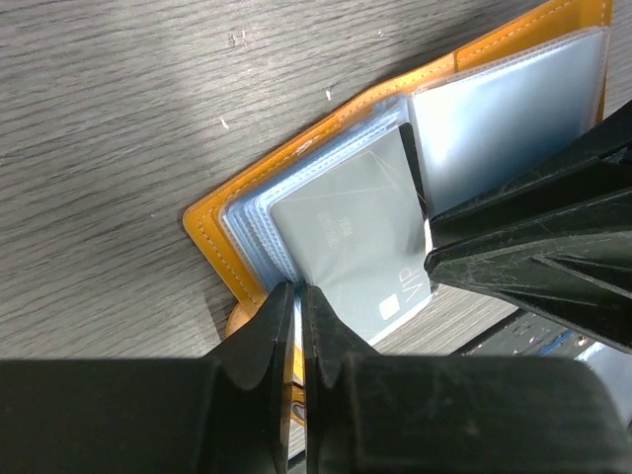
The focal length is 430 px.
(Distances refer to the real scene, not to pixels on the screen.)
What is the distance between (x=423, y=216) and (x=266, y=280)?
6.3 cm

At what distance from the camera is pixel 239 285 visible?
14.1cm

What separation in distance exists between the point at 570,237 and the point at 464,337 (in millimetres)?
138

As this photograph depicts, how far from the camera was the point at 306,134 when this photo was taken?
5.21 inches

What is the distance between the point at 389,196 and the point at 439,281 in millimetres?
41

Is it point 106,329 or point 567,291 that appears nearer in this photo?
point 106,329

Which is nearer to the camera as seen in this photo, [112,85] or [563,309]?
[112,85]

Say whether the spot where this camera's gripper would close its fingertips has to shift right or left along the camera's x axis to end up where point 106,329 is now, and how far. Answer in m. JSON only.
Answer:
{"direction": "left", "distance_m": 0.056}

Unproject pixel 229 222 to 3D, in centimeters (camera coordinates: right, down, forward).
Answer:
(-2.6, -0.4, 12.7)

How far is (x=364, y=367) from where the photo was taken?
0.111 feet

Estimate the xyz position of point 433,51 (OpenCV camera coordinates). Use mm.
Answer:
(40, -63, 146)

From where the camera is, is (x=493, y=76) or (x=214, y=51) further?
(x=493, y=76)

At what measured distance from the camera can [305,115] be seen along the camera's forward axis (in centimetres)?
13.1

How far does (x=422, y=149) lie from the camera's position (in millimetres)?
146

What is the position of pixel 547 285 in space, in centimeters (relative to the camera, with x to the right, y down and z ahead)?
(8.3, 1.8, 15.5)

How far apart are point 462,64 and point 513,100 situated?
2.2cm

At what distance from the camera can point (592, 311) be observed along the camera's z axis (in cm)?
15.7

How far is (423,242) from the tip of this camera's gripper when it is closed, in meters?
0.05

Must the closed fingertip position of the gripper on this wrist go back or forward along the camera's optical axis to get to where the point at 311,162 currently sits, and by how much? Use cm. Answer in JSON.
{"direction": "back", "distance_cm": 1.9}

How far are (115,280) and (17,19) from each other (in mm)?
69

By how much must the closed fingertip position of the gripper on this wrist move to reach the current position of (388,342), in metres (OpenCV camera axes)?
(0.044, 0.034, 0.064)

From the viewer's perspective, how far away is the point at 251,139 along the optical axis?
0.411 ft

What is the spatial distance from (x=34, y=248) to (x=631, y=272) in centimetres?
18.1

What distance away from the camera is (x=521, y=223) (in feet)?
0.47

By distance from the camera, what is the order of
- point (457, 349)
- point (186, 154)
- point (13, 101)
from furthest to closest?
point (457, 349) > point (186, 154) > point (13, 101)

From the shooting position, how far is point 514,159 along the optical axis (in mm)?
162

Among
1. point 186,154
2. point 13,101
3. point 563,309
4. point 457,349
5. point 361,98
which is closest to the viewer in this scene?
point 13,101
